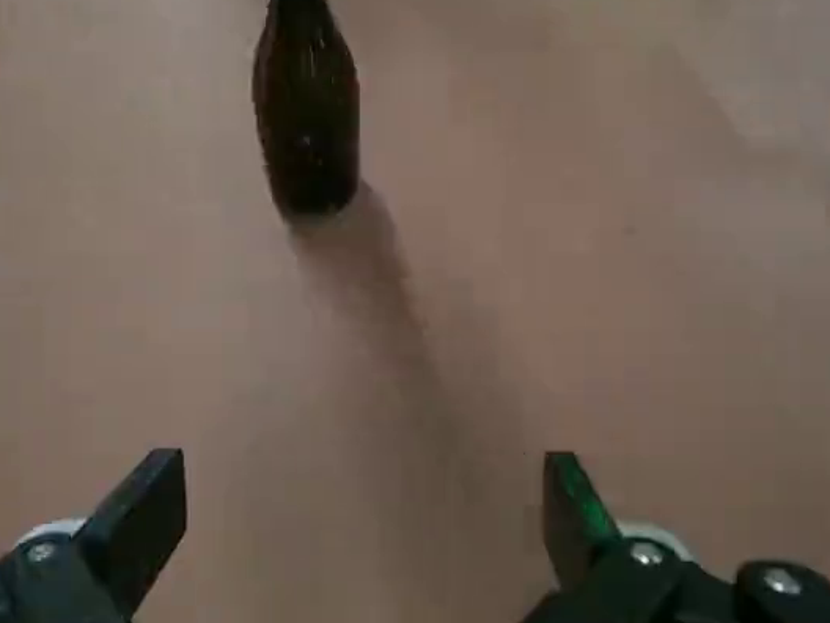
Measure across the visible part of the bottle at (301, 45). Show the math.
Physical span ≈ 6.4 cm
Opposite edges: (258, 48), (344, 43)
Apparent span = √((344 − 258)² + (48 − 43)²) = 86 px
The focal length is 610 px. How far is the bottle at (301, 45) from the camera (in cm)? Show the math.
Distance from the camera = focal length × physical span ÷ apparent span = 610 × 6.4 ÷ 86 = 45.4 cm
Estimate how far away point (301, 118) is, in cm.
47.0
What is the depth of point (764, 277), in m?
0.564
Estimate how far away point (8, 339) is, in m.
0.494
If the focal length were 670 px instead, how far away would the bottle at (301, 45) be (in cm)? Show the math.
Distance from the camera = focal length × physical span ÷ apparent span = 670 × 6.4 ÷ 86 = 49.9 cm
